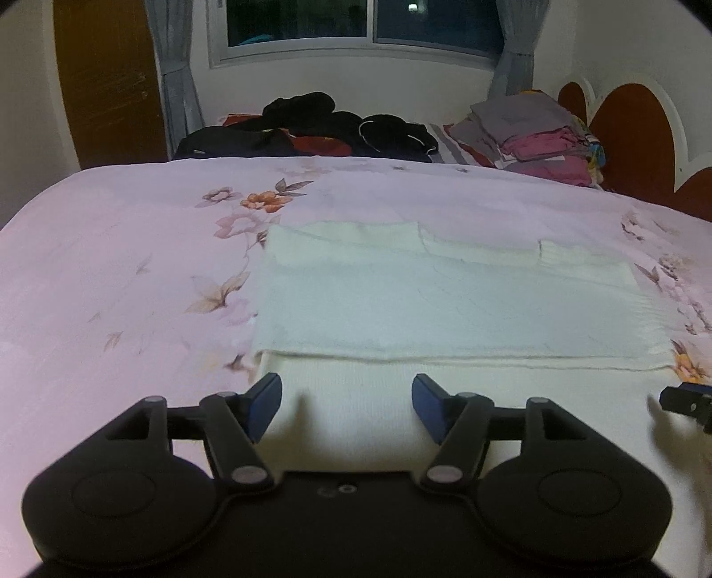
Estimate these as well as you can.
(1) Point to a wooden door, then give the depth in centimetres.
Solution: <106, 80>, 126.9 cm
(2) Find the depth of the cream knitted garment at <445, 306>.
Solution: 24.8 cm
